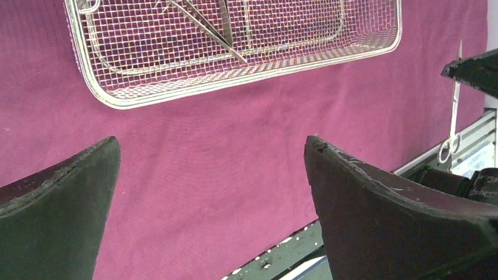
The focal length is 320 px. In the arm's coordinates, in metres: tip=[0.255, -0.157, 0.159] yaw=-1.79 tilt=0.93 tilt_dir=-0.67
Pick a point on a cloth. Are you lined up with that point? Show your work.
Cloth: at (4, 114)
Where the gripper would land if it went straight down: (127, 114)
Offset right in the picture ~ -0.091 m
Offset up in the picture ~ 0.005 m
Picture right, in the arm's axes = (cos(yaw), sin(yaw)) = (cos(-1.79), sin(-1.79)) = (-0.217, -0.976)
Picture up, in the arm's axes = (-sin(yaw), cos(yaw)) = (0.976, -0.217)
Move = offset right * picture right + offset up * picture up = -0.091 * (-0.217, -0.976) + 0.005 * (0.976, -0.217) = (0.025, 0.088) m
Goal = tip + move = (0.255, -0.157) + (0.025, 0.088) = (0.280, -0.069) m
Distance to move = sqrt(0.025**2 + 0.088**2) = 0.091 m
Lined up (within 0.02 m)? 0.091 >= 0.02, so no
